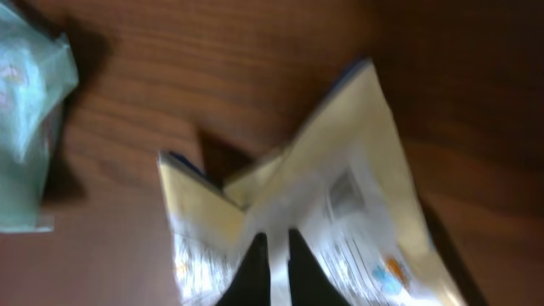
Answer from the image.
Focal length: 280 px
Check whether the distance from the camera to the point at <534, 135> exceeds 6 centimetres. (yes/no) yes
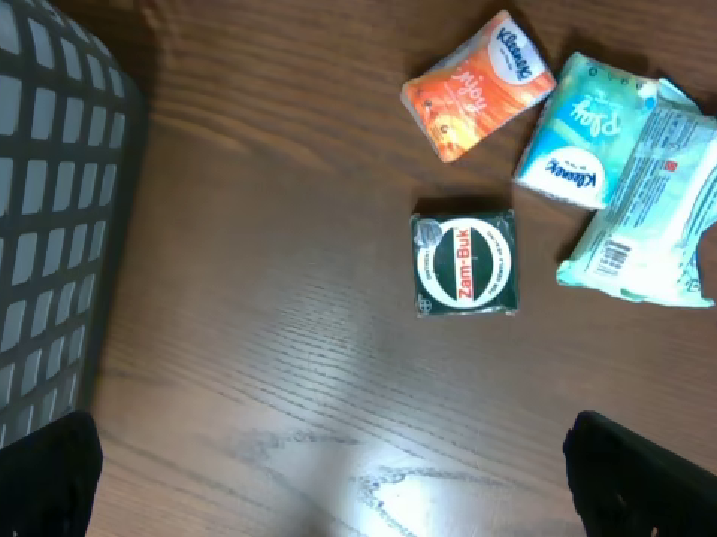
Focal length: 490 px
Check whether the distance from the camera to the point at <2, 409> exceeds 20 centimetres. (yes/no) yes
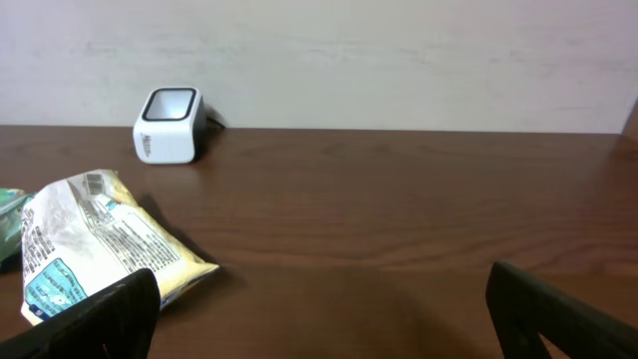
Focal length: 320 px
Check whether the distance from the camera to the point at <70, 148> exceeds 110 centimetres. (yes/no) no
